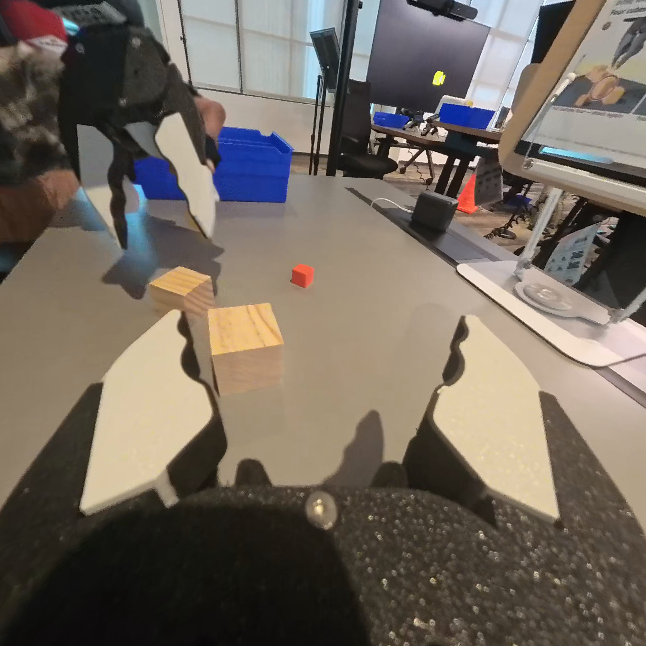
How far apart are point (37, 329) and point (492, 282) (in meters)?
0.550

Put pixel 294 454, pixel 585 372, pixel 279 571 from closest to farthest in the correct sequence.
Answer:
pixel 279 571 → pixel 294 454 → pixel 585 372

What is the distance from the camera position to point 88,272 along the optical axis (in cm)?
31.6

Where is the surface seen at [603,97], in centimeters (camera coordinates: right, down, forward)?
(29.8, -23.9, 28.8)

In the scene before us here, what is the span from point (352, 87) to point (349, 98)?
0.086 m

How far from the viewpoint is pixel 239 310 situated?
0.223m

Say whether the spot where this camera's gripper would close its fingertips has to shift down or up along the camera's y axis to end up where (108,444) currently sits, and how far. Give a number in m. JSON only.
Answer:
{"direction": "down", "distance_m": 0.038}

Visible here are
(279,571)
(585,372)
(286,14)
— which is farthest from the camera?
(286,14)

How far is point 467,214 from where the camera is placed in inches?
133.48

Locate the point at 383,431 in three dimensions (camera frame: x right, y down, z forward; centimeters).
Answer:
(4.7, 8.4, 21.2)

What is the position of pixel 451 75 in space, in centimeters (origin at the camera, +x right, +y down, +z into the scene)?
(178.0, -343.1, 375.8)

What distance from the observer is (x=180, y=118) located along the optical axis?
21.3 cm

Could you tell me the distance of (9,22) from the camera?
0.491m

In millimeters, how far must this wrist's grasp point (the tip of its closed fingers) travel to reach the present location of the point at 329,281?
232

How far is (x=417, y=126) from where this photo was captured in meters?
2.623

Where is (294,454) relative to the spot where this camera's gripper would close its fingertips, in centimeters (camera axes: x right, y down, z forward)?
(-2.0, 10.1, 4.6)

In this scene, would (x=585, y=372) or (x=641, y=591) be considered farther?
(x=585, y=372)

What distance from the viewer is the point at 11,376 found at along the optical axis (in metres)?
0.207

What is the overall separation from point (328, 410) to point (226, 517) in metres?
0.177

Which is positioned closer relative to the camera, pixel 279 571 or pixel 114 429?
pixel 279 571

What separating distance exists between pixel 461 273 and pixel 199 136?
1.268ft

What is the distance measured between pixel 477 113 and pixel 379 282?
207.1 centimetres

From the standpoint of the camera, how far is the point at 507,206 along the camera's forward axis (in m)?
3.984

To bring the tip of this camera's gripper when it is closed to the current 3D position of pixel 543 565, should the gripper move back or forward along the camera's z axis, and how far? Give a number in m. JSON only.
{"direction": "back", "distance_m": 0.097}

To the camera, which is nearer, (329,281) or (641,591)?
(641,591)

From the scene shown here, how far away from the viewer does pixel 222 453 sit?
0.246 ft
